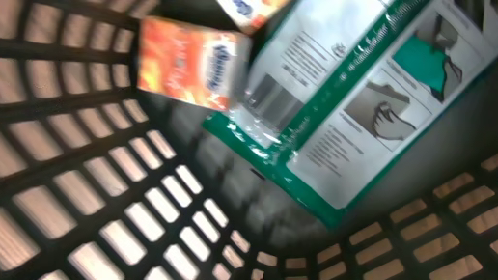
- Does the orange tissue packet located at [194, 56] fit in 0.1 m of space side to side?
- yes
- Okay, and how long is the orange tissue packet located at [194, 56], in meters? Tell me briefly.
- Probably 0.083 m.
